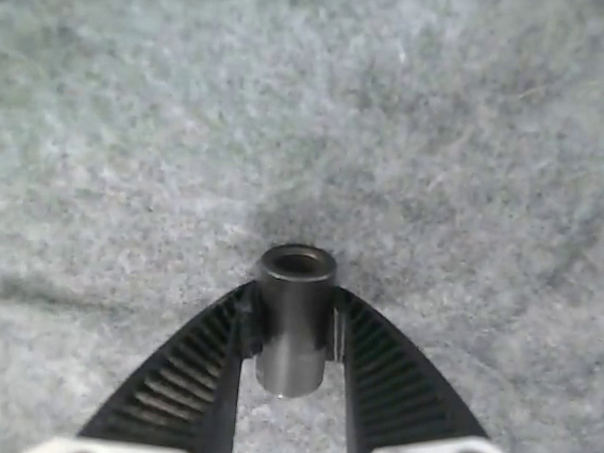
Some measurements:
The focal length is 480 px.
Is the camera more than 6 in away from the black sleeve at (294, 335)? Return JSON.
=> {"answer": false}
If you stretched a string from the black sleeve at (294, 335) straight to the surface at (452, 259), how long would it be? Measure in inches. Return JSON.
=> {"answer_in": 1.7}
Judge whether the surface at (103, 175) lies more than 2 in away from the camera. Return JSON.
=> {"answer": true}
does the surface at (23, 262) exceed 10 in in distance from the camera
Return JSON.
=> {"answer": false}
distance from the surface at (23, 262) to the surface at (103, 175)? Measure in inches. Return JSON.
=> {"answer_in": 1.3}
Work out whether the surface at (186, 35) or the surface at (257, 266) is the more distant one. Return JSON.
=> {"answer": "surface at (257, 266)"}
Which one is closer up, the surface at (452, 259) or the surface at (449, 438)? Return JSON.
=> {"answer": "surface at (449, 438)"}
